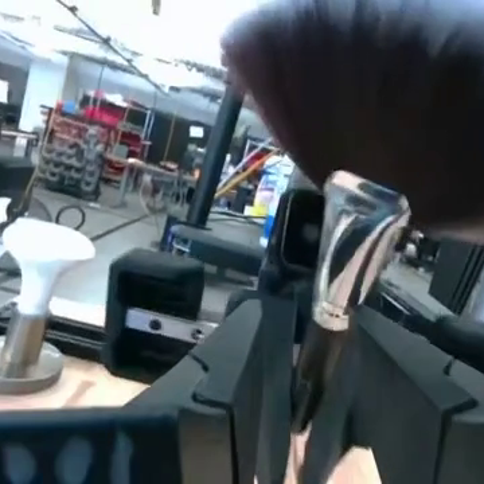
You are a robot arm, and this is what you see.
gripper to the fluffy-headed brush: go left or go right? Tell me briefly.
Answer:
Looks like right.
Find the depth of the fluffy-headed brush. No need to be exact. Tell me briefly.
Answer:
Depth: 4 inches.
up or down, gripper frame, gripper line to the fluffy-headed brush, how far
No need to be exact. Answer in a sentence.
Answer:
It's 2 inches up.
